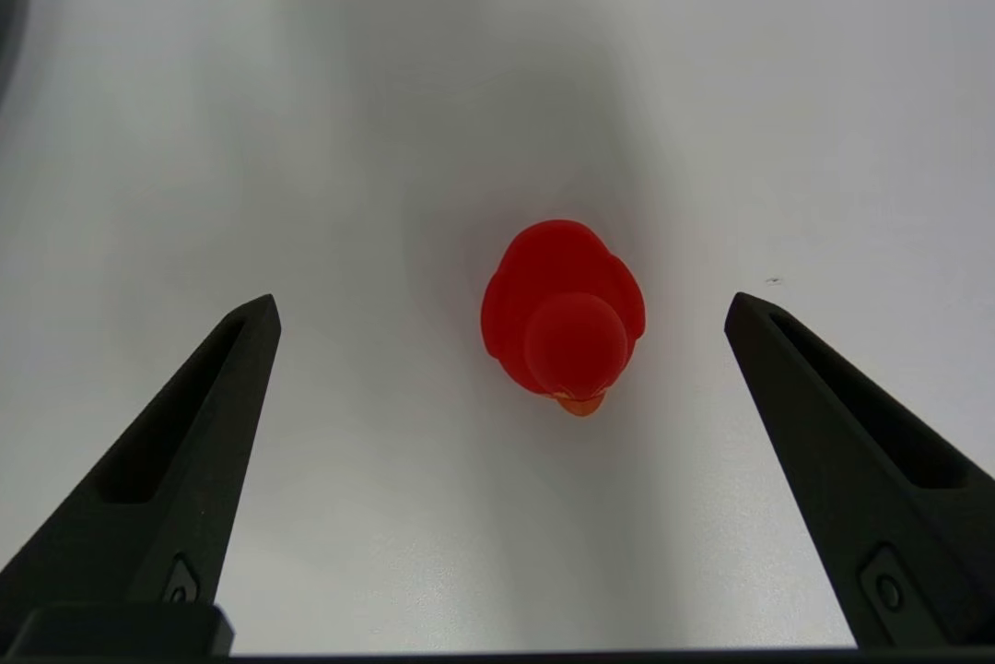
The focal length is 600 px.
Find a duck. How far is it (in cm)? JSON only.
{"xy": [562, 313], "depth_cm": 15.5}
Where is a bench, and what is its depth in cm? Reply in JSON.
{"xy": [384, 517], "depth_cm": 19.0}
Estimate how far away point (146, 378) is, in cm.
19.4
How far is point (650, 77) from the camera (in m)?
0.19
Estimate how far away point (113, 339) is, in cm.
19.5
